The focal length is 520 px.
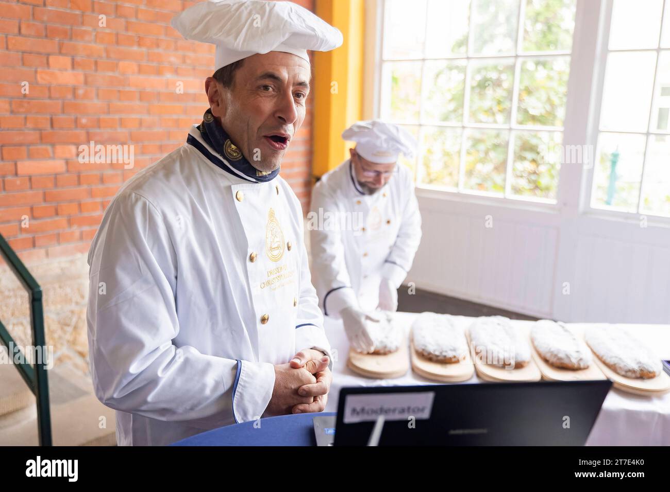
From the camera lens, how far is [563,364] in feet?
5.82

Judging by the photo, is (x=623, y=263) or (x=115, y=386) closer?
(x=115, y=386)

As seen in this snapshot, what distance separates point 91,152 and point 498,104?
287 cm

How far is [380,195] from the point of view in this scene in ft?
8.71

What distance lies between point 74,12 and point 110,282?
233 cm

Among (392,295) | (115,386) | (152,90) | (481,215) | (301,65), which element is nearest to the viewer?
(115,386)

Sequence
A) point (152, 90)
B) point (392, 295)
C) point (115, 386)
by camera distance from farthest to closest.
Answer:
1. point (152, 90)
2. point (392, 295)
3. point (115, 386)

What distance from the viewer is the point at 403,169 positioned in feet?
9.53

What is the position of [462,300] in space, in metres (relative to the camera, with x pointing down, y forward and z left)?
(0.45, 4.23, -1.04)

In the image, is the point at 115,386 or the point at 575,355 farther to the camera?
the point at 575,355

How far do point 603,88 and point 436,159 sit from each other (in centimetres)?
134

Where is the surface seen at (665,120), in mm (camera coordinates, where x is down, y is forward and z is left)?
(-802, 3324, -2112)

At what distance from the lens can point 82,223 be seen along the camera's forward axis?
2.95 metres

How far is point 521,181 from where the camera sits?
13.0 feet

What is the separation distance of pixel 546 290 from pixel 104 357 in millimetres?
3416

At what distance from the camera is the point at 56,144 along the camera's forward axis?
2.78 metres

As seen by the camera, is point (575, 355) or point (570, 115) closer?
point (575, 355)

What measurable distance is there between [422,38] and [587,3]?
4.13 feet

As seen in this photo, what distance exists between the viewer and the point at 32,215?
2750 mm

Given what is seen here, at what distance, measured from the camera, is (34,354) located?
167 cm

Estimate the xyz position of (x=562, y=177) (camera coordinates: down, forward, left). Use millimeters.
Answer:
(-486, 3701, -1618)

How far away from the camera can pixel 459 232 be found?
13.8 ft

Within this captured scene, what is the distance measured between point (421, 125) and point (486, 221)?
1003 millimetres
